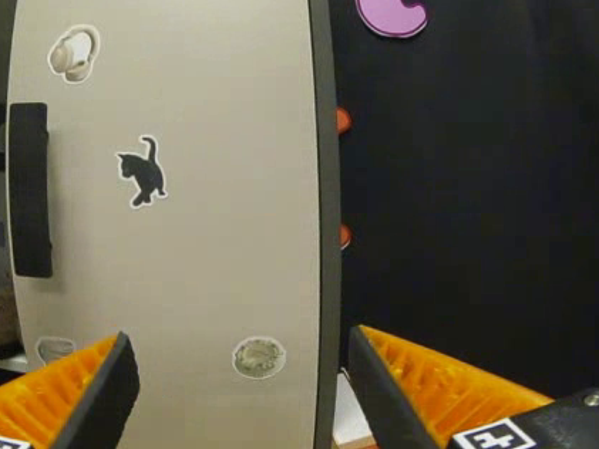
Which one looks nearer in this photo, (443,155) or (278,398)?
(278,398)

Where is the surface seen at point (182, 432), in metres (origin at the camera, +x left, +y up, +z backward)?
(0.096, -0.227, -0.374)

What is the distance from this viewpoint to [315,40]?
1.084 ft

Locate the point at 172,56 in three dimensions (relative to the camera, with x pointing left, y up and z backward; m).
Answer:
(0.098, 0.147, -0.319)

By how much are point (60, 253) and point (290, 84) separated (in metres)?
0.24

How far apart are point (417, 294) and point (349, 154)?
340 mm

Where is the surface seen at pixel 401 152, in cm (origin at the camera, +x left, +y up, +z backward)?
(-19.4, 14.5, -82.9)

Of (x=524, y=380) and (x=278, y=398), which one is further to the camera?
(x=524, y=380)

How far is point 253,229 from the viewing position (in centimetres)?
34.9

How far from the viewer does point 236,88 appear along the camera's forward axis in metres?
0.33

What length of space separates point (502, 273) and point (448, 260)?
13.0 cm

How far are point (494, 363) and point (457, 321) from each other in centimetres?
16.3

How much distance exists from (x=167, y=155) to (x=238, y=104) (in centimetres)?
7.1

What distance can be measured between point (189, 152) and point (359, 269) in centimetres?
58.1

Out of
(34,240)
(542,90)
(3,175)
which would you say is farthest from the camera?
(542,90)

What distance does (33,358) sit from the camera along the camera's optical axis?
0.35 meters

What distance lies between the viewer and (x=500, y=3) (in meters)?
0.79

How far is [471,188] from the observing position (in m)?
0.84

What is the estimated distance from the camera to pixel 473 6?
78.7 cm

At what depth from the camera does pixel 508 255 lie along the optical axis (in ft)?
2.83

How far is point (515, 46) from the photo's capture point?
2.632 feet

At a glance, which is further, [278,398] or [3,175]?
[3,175]

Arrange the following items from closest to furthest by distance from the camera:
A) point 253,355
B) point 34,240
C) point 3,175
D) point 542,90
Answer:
1. point 34,240
2. point 253,355
3. point 3,175
4. point 542,90
